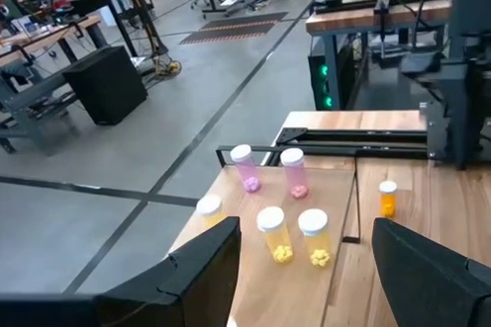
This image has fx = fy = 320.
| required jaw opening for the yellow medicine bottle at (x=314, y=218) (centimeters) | 2 |
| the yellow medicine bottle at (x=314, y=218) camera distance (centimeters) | 29 |
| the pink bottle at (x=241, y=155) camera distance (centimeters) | 40 |
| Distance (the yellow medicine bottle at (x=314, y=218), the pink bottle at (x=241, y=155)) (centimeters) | 15 |
